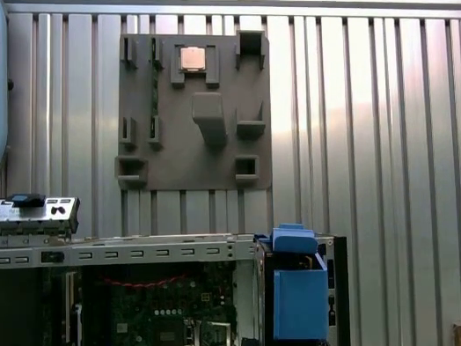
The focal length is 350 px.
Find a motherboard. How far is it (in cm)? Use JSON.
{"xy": [126, 327], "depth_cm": 44.5}
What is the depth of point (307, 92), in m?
0.50
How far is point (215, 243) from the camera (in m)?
0.31
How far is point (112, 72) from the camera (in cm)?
47.6
